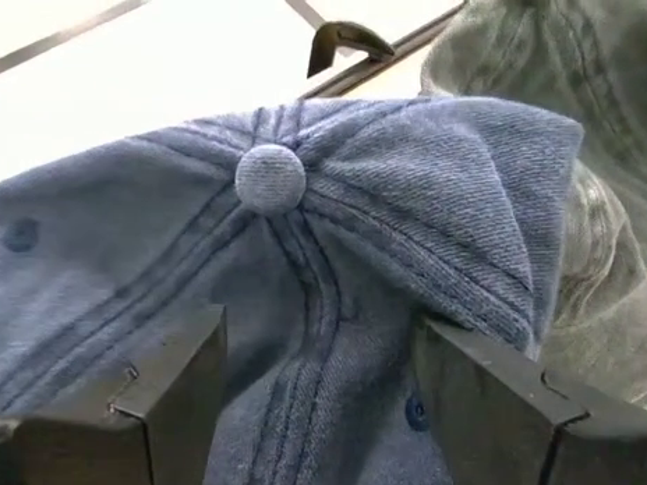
What distance is the top button from the camera at? (in cm) No need to be exact. Digits only.

11

Would the tool's pointing direction hit within 1.7cm of the top button?

No

